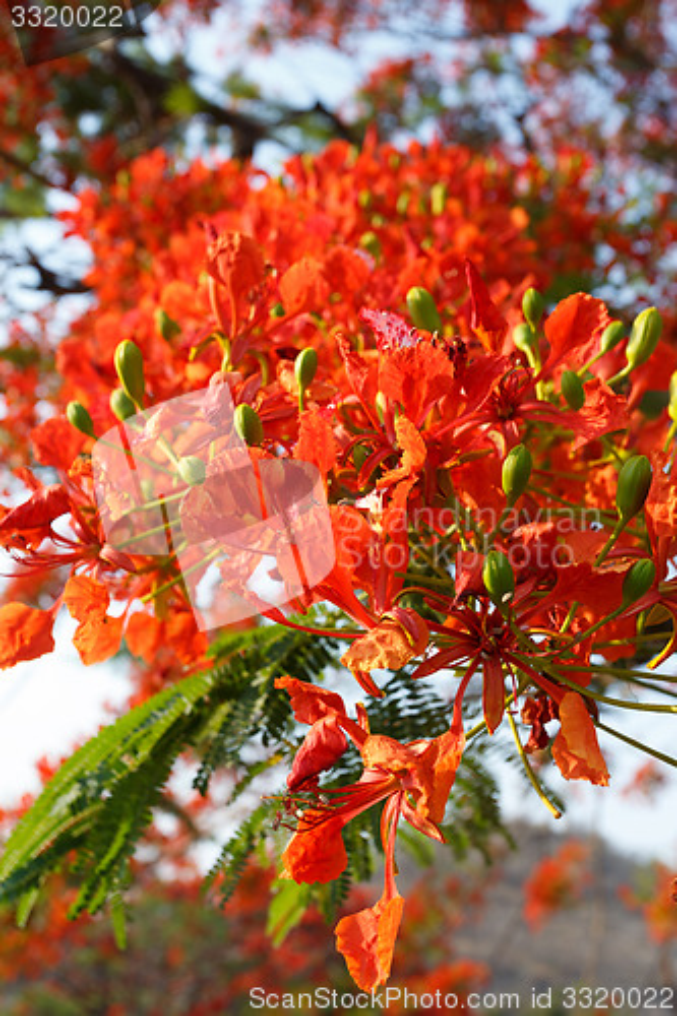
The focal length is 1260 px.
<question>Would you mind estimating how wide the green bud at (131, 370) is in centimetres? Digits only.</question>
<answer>1.0</answer>
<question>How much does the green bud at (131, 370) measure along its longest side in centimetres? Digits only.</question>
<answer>2.7</answer>
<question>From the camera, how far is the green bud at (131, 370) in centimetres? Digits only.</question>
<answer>51.5</answer>
